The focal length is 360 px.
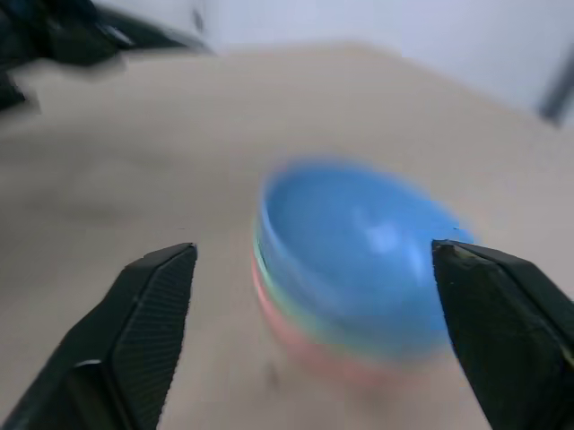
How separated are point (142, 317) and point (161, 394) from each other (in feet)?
0.06

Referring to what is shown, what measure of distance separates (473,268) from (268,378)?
161 millimetres

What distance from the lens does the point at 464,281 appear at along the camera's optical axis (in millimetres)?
83

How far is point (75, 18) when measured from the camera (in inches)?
8.04

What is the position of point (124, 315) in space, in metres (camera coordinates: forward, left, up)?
(0.063, 0.028, -0.018)

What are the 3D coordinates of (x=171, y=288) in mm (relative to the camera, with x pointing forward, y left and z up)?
(82, 26, -17)

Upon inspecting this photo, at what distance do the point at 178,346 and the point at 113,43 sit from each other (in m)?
0.20

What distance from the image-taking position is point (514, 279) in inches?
2.71

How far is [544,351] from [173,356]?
0.07 m

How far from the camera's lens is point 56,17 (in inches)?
7.92

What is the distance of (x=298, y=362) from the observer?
217mm

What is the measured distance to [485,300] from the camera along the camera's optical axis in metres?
0.07

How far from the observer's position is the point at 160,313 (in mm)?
74

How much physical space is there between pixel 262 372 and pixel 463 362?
0.15 meters

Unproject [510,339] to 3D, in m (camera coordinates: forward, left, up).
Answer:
(0.067, -0.044, -0.024)

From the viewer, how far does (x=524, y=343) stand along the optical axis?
0.06 m

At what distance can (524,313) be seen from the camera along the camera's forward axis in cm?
6.3
